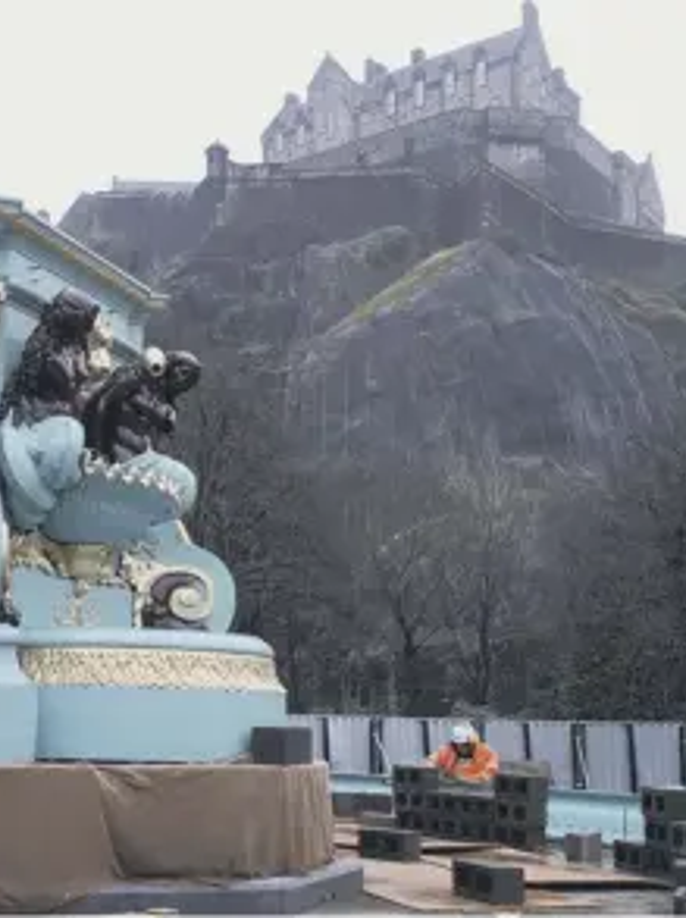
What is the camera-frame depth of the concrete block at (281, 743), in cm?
860.2
